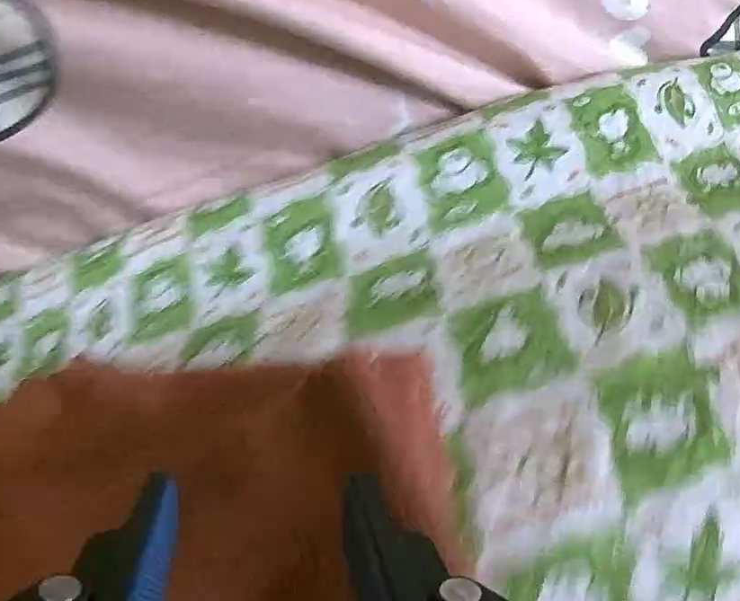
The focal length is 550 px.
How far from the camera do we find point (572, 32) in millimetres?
255

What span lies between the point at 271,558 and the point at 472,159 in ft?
0.628

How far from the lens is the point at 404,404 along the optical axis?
153mm

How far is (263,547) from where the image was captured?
0.151 metres

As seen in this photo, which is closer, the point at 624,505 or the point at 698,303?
the point at 624,505

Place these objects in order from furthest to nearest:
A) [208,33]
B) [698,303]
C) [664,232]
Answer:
[208,33], [664,232], [698,303]

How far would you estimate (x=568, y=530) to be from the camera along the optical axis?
0.139 meters

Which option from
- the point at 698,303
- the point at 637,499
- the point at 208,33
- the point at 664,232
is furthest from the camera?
the point at 208,33

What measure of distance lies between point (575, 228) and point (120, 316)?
0.230 metres

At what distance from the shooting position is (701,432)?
5.55 inches

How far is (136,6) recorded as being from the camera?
229mm

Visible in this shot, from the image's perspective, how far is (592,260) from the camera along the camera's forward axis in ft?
0.660

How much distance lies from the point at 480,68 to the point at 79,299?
255 millimetres

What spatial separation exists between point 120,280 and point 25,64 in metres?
0.135

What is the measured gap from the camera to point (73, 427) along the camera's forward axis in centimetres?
22.0

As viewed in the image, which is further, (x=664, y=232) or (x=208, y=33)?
(x=208, y=33)

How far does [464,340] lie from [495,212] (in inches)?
2.92

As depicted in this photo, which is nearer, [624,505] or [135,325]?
[624,505]

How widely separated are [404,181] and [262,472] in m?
0.152

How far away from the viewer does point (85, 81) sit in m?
0.249

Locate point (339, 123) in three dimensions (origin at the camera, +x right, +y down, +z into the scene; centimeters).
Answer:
(-1.4, -9.3, 28.2)

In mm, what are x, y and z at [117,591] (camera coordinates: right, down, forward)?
(-38, 45, 71)

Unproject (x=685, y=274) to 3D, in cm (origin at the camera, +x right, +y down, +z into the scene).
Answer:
(11.8, -1.2, 18.1)
